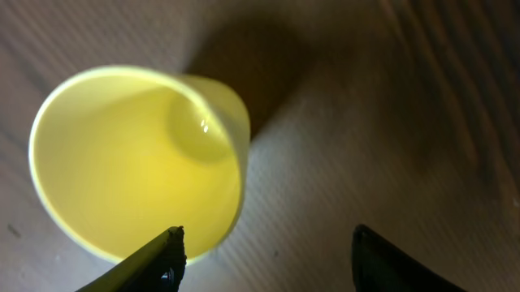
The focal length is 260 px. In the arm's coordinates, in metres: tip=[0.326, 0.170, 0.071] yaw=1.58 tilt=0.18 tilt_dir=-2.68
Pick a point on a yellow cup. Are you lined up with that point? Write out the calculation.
Yellow cup: at (140, 140)
Going straight down, the gripper lands at: (271, 162)
Error right in the image ≈ -0.068 m
Error up in the image ≈ 0.022 m
Image right, in the arm's axes = (cos(yaw), sin(yaw)) = (cos(1.58), sin(1.58)) = (-0.009, 1.000)
Image up, in the arm's axes = (-sin(yaw), cos(yaw)) = (-1.000, -0.009)
Move = error right · image right + error up · image up = -0.068 · (-0.009, 1.000) + 0.022 · (-1.000, -0.009) = (-0.021, -0.068) m
Target = tip + move = (0.326, 0.170) + (-0.021, -0.068) = (0.305, 0.102) m
Length of the move = √((-0.021)² + (-0.068)²) = 0.071 m
Lined up (within 0.02 m)? 0.071 ≥ 0.02, so no
